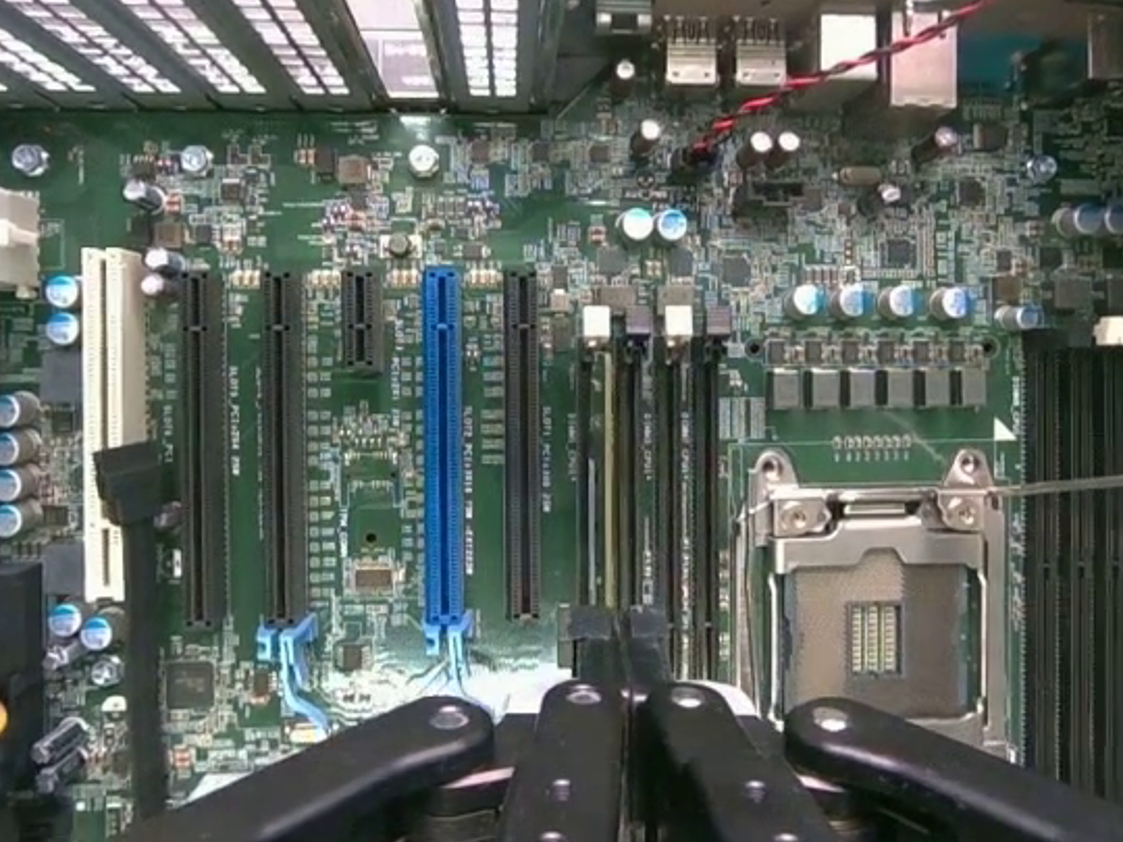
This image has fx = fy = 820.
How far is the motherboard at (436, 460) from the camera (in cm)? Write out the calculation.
Real span: about 26.7 cm
Edge pixels: (4, 480), (1022, 433)
Span in pixels = sqrt((1022 - 4)^2 + (480 - 433)^2) = 1019 px
Distance = focal length * real span / span in pixels = 820 * 26.7 / 1019 = 21.5 cm
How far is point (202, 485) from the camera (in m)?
0.204
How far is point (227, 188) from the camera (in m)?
0.211
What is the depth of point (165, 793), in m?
0.210
